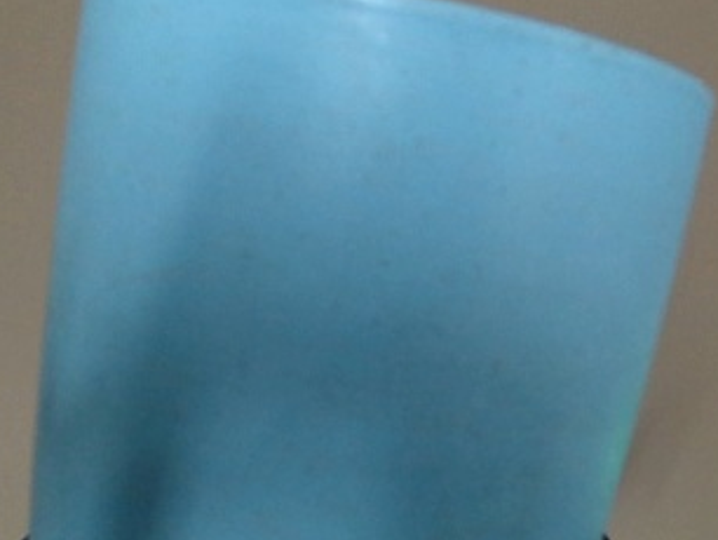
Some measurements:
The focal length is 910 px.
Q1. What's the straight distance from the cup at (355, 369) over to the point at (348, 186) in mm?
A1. 18

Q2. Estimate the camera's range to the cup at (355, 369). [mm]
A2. 87

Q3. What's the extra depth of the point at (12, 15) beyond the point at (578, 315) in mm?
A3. 408

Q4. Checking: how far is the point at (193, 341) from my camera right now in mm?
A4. 89

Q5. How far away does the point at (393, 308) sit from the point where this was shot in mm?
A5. 86

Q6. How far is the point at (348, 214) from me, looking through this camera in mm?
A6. 84

